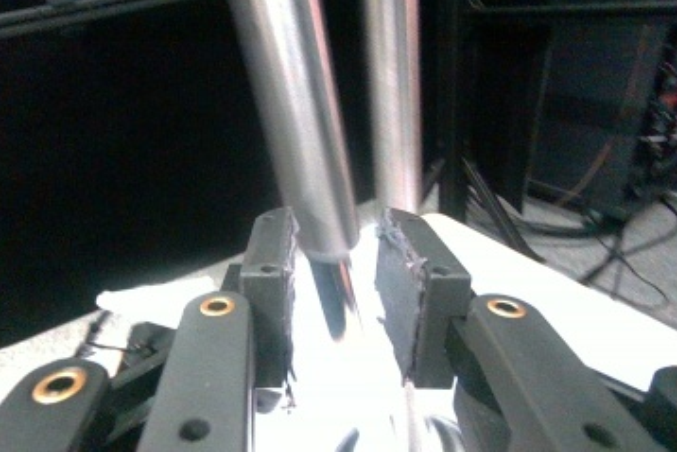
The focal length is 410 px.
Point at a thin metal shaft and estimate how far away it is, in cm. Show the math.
Pixel: (403, 148)
Endpoints: (370, 105), (418, 104)
Apparent size = √((418 - 370)² + (105 - 104)²) = 48 px
Actual size ≈ 1.7 cm
Distance from the camera = focal length · actual size / apparent size = 410 · 1.7 / 48 = 14.5 cm
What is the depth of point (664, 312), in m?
1.164
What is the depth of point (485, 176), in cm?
146.3
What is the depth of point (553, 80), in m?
1.393
